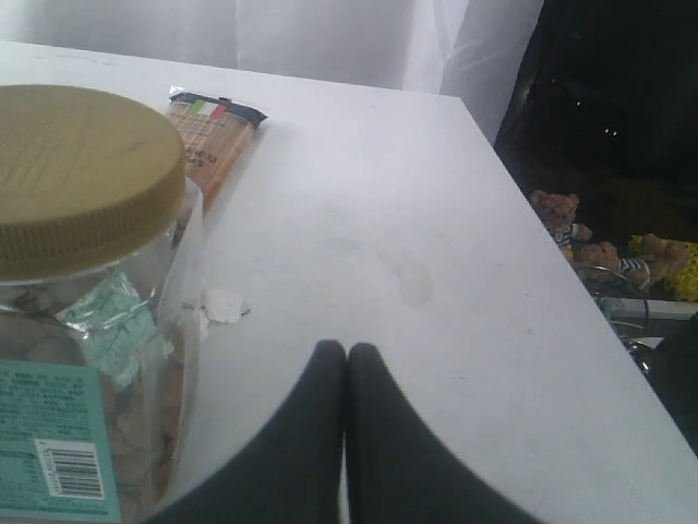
Q: in the gripper frame, how should the end effector translate to align with the jar near 100,207?
a. left: 68 mm and down: 27 mm
b. right: 68 mm and up: 27 mm
c. left: 68 mm and up: 27 mm
d. right: 68 mm and down: 27 mm
Answer:
c.
The jar near 100,207: how far in front of the fingers, along the direction the hand points?
a. 44 mm
b. 69 mm
Answer:
a.
